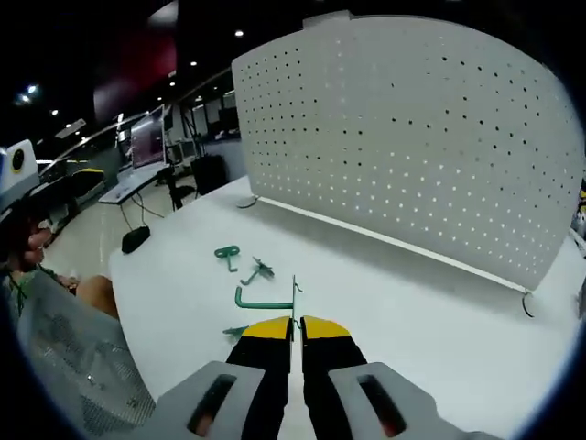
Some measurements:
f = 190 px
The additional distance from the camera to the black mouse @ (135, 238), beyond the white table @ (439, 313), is 18.0 centimeters.
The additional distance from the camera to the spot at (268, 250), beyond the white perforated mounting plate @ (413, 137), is 12.0 centimeters.
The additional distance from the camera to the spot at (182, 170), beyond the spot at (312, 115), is 357.6 centimeters.
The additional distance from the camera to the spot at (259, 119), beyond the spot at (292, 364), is 19.3 centimeters.
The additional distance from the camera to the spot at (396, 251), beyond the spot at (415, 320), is 10.7 centimeters.
